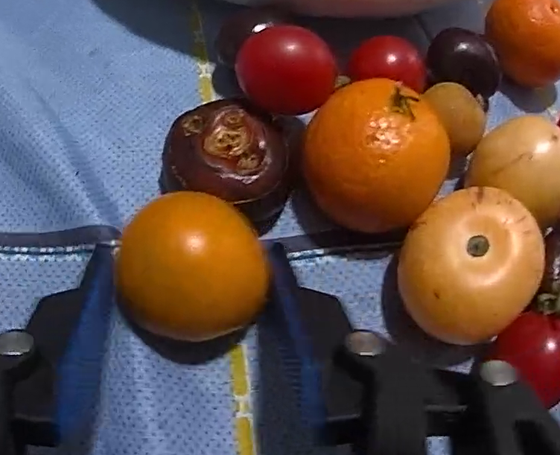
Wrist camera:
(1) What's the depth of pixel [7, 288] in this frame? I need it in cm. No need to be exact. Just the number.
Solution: 12
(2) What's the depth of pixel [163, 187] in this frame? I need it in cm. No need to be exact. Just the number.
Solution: 14
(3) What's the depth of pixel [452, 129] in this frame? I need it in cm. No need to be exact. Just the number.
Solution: 15
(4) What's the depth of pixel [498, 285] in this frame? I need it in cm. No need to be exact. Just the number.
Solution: 11
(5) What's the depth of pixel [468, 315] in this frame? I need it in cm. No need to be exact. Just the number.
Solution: 11
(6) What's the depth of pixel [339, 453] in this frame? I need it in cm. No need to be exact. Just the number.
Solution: 11
